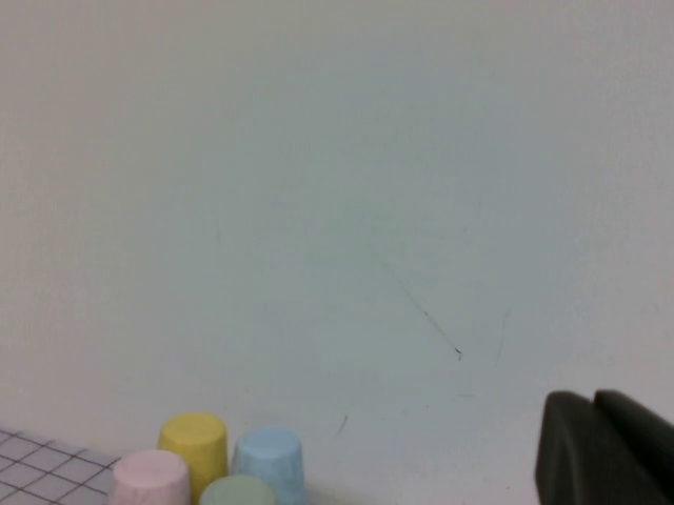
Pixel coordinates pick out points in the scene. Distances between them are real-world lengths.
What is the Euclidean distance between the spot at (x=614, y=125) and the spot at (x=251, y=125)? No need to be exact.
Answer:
That's roughly 29 cm.
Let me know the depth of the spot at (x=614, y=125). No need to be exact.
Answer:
About 46 cm.
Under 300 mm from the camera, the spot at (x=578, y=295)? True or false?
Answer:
False.
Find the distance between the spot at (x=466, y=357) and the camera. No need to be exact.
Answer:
Somewhere near 54 cm.
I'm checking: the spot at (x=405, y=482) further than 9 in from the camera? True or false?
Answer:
True.
